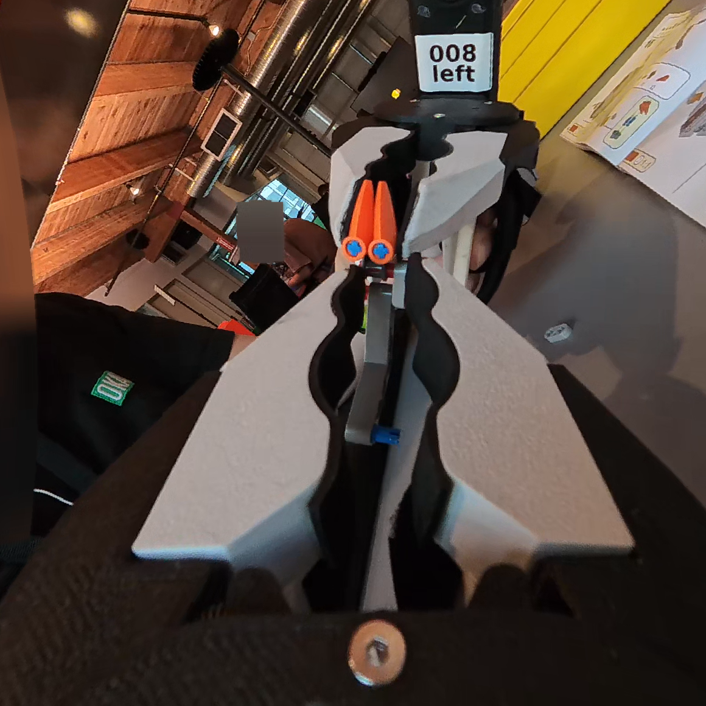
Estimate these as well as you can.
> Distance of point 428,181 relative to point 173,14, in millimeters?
5763mm
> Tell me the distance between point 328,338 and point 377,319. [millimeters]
44mm
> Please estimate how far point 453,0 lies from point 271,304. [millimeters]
2619mm
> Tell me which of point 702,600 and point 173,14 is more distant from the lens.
point 173,14
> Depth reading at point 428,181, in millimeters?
154mm
